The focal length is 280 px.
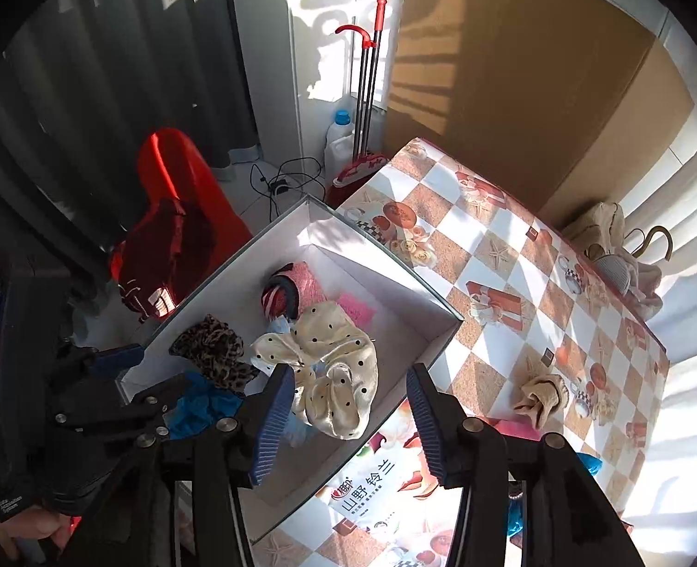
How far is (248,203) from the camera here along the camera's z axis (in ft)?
3.555

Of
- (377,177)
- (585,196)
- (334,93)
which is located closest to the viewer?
(377,177)

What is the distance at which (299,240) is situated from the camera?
1.121 ft

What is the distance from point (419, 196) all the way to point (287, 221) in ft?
0.749

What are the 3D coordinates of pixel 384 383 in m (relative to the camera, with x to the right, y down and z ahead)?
(0.041, 0.112, 0.307)

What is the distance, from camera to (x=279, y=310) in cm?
30.5

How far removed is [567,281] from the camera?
14.63 inches

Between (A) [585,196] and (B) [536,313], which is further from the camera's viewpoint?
(A) [585,196]

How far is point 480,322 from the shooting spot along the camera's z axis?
342 millimetres

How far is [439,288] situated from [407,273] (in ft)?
0.380

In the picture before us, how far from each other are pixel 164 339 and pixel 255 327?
11.4 cm

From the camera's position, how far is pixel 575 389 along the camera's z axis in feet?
0.999

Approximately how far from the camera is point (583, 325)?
1.132 ft

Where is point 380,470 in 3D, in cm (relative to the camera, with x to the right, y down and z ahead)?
(2.8, 16.5, 21.2)

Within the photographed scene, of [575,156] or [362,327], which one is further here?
[575,156]

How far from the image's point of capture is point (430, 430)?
0.274 feet

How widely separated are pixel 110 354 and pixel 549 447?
0.812 feet
